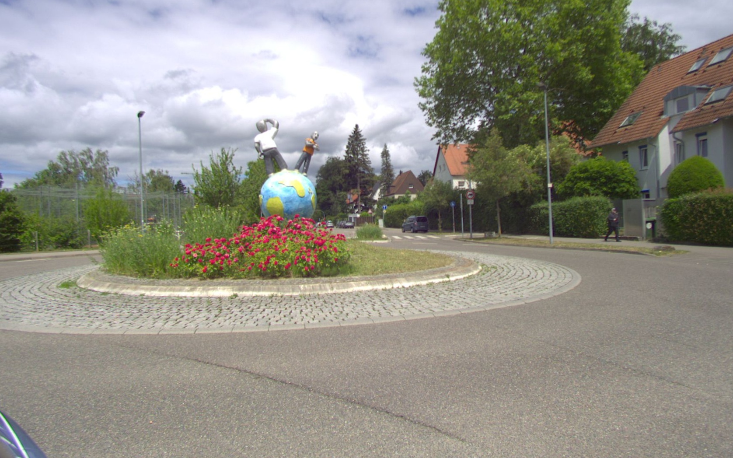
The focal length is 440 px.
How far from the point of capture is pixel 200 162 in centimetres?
3255

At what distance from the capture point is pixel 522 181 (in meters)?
30.1

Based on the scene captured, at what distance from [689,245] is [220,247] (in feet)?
64.6

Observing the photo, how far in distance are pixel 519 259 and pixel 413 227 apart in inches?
1174

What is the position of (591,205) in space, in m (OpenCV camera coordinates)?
(12.92, -1.30, 25.41)

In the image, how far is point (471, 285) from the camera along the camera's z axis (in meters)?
9.42

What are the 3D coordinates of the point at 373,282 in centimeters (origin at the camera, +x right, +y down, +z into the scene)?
(14, 107, 898)

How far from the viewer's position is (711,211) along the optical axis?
18.6 m

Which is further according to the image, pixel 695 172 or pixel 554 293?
pixel 695 172

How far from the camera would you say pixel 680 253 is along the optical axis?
1679cm

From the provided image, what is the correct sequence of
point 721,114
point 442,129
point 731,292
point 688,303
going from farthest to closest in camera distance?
point 442,129 → point 721,114 → point 731,292 → point 688,303

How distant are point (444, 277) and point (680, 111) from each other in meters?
24.0

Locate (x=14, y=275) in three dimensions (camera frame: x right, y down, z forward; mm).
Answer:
(-11108, 1434, 13560)

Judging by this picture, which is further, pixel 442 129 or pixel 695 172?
pixel 442 129

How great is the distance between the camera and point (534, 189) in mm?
30346

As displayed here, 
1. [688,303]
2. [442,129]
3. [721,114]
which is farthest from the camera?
[442,129]

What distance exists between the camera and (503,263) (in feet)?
46.0

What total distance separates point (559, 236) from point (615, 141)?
7304mm

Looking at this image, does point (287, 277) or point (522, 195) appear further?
point (522, 195)

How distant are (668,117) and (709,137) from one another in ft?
11.2

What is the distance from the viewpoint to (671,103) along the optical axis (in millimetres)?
26149

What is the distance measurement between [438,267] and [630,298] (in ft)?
14.6

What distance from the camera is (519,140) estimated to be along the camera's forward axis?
38809mm
